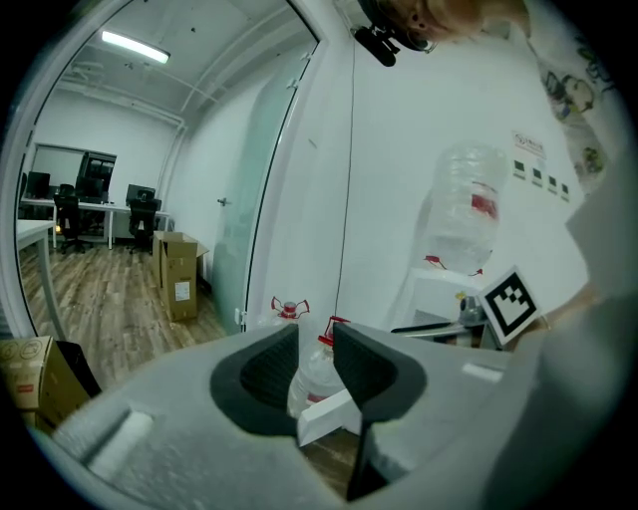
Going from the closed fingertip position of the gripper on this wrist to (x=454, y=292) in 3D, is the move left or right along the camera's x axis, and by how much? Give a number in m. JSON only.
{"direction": "right", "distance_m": 0.370}

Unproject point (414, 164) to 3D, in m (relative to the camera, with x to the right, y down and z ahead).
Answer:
(0.465, -0.425, 0.601)

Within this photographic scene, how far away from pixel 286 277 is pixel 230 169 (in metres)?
1.246

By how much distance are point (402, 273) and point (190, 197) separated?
9.082ft

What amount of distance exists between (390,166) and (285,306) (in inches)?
34.38

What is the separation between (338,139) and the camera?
0.775 m

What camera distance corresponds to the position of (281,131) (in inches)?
23.62

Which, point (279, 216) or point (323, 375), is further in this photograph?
point (279, 216)

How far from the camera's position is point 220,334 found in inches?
37.88

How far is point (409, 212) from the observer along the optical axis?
624 mm

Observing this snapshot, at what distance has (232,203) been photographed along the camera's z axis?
1.035 metres

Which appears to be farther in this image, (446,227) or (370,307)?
(370,307)

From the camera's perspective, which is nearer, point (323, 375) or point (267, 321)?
point (323, 375)

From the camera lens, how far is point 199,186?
1.646 m

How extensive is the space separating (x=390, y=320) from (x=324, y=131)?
45.75 inches

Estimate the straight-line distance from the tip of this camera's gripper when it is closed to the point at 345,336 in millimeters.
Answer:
29

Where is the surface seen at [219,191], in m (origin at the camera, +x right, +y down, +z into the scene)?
(-1.040, -0.629, 1.348)

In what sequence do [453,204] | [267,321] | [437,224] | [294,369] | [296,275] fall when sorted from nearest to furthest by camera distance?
[294,369]
[453,204]
[437,224]
[267,321]
[296,275]

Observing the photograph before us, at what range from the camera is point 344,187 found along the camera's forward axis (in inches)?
30.08

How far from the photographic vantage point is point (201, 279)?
160.7 cm

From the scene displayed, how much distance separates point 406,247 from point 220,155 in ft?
6.811

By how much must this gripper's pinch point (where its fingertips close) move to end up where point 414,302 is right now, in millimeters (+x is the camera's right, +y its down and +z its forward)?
(272, 96, 276)

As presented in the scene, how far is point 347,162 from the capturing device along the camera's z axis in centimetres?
75.4

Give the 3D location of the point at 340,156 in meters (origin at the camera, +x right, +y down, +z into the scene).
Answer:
(0.123, -0.543, 0.772)

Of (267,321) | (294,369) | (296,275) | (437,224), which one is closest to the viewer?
(294,369)

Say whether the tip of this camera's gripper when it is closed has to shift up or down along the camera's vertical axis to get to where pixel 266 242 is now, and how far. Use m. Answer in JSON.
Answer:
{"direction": "up", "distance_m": 0.097}

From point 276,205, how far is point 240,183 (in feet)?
1.884
